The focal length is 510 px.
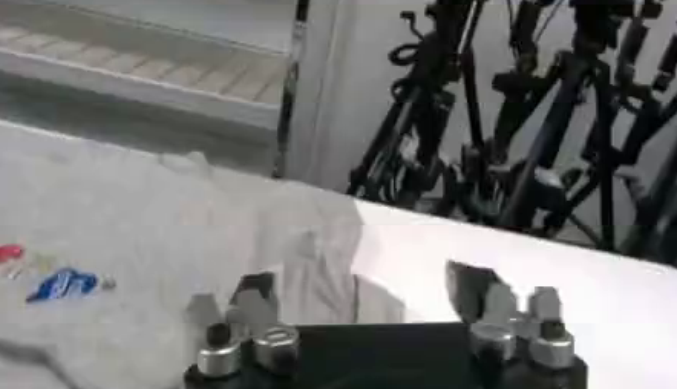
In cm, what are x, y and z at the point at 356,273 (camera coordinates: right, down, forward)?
(1.3, 5.8, 38.2)

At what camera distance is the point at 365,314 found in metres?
0.34

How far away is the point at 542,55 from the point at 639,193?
407mm

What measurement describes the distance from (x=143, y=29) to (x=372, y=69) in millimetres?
552

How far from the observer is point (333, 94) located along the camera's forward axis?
1.29 meters

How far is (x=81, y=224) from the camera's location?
37.9cm

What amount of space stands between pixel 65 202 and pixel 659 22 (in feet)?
4.65

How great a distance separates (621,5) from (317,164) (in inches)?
31.21

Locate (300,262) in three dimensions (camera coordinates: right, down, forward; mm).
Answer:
(-28, 50, 382)

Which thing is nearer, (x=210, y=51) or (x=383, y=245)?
(x=383, y=245)

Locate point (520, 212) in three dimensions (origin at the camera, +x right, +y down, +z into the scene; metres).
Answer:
(0.369, 0.035, 1.019)

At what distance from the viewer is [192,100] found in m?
0.86

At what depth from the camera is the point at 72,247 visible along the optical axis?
1.160 feet

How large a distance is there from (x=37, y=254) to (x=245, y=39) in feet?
3.09

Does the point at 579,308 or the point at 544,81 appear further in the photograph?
the point at 544,81

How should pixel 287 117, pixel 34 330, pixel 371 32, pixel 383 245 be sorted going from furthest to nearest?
pixel 371 32
pixel 287 117
pixel 383 245
pixel 34 330

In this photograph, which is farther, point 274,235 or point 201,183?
point 201,183

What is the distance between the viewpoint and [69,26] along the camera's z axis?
107.0 centimetres

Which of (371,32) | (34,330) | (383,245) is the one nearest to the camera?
(34,330)

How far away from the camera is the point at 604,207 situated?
1075 millimetres

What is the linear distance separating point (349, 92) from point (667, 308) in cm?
98.5

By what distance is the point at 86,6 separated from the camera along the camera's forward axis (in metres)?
1.20

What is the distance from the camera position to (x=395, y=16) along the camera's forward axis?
4.065 ft
